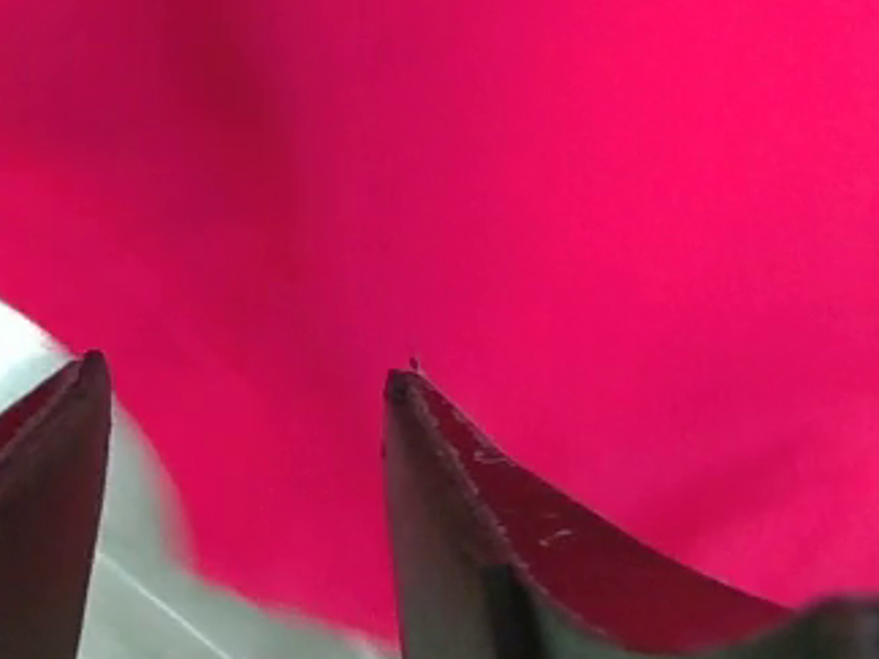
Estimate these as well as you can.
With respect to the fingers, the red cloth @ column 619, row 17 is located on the right.
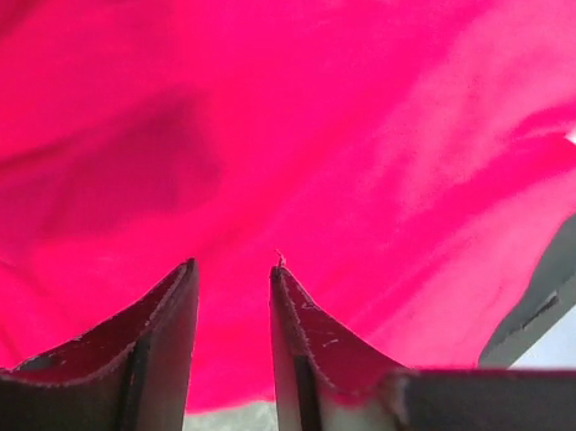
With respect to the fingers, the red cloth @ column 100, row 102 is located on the left.
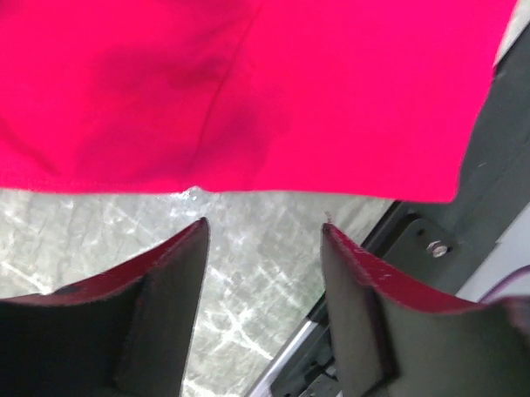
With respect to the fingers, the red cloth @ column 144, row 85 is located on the left.
